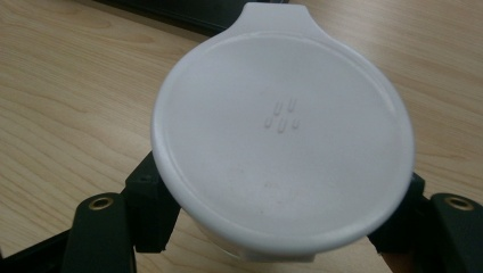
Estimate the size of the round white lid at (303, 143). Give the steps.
Actual size ≈ 7.1 cm
Endpoints: (153, 143), (412, 143)
Size in the image = 412 - 153 = 259 px
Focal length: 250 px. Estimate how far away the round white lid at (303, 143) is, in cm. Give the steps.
Distance from the camera = focal length × actual size / size in the image = 250 × 7.1 / 259 = 6.9 cm
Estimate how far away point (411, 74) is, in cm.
24.1
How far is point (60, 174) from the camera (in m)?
0.177
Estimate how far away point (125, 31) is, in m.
0.247
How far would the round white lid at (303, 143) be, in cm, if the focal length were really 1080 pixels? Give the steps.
Distance from the camera = focal length × actual size / size in the image = 1080 × 7.1 / 259 = 29.6 cm
